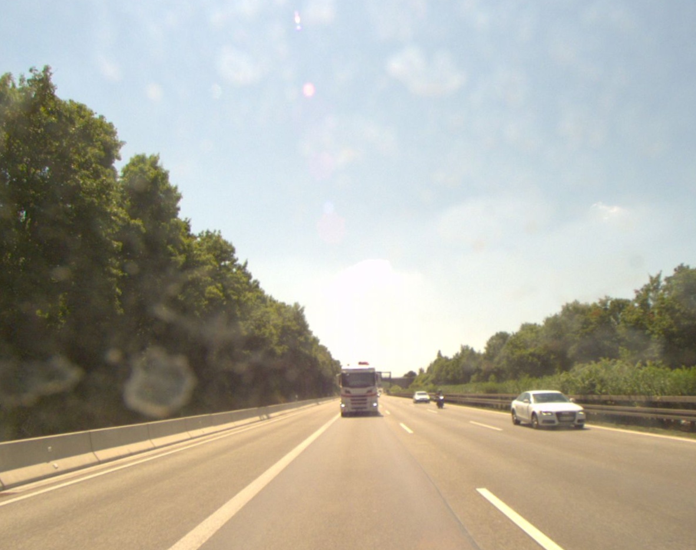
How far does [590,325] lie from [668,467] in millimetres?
72492

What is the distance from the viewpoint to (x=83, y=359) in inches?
943

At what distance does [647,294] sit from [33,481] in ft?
221

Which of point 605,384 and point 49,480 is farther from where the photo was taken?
point 605,384

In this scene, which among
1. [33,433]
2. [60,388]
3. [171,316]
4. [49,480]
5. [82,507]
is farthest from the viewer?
[171,316]

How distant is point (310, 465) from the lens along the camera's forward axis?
11.7m

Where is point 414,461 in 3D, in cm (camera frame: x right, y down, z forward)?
(157, 436, 1197)

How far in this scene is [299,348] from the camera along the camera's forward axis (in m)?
74.1

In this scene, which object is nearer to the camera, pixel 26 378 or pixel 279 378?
pixel 26 378

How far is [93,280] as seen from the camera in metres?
19.9

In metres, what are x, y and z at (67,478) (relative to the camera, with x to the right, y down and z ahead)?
(-6.06, 4.37, 11.02)

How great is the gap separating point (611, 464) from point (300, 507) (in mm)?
7056

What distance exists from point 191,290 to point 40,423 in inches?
630

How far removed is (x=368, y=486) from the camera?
29.5ft

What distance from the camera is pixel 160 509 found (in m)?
7.67

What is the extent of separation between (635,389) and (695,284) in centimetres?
4386

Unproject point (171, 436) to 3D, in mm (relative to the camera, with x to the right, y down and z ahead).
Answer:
(-6033, 5483, 17666)

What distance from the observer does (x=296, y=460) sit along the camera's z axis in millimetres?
12800

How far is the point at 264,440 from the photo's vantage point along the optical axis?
18823 mm

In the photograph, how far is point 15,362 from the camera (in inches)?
677

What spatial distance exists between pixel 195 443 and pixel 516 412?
43.1 feet

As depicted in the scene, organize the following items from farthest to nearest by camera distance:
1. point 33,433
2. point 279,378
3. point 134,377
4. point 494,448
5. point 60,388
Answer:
point 279,378, point 134,377, point 60,388, point 33,433, point 494,448
